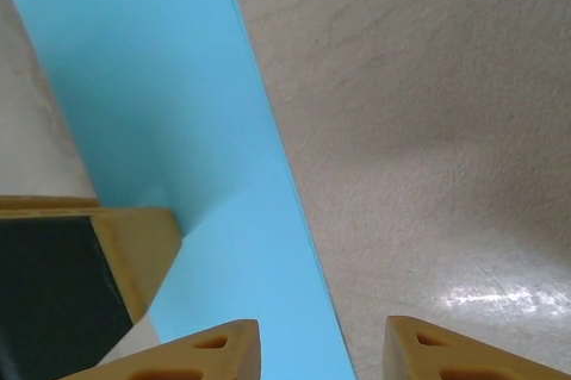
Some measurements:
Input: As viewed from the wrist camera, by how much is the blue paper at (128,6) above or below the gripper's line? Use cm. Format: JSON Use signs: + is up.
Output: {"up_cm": 5.1}
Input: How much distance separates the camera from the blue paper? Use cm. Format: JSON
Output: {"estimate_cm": 16.0}
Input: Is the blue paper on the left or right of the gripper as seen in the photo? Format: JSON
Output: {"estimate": "left"}
